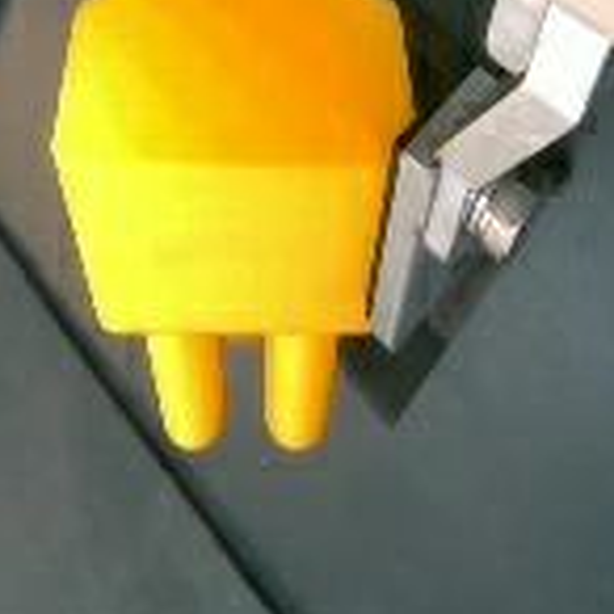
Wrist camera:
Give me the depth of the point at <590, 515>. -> Approximately 29.7 cm.
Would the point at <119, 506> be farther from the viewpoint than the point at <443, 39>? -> Yep.
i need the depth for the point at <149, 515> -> Approximately 35.7 cm.
